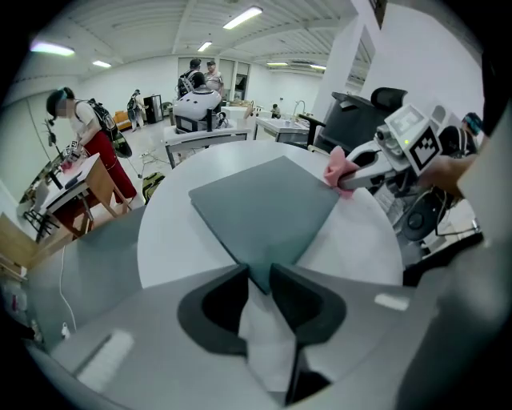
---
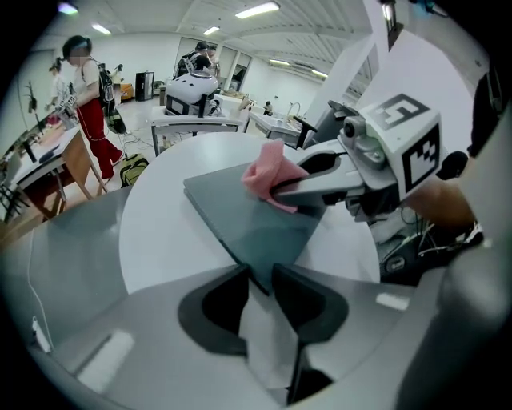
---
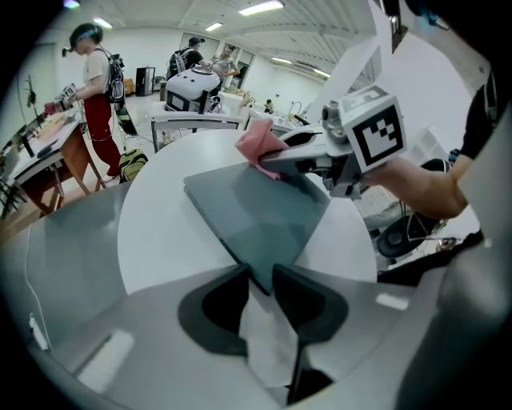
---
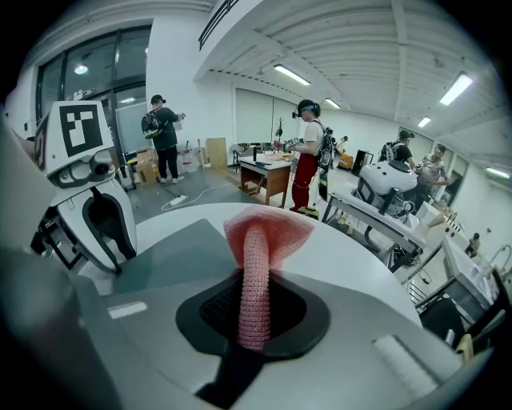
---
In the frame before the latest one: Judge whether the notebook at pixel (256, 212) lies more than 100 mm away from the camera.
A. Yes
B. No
A
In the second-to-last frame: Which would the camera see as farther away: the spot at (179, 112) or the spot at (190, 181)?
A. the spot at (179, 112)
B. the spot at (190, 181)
A
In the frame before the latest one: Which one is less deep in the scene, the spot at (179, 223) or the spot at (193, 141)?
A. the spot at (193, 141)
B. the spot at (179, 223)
B
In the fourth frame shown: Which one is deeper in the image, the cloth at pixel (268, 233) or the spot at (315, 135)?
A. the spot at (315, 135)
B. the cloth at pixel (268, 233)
A
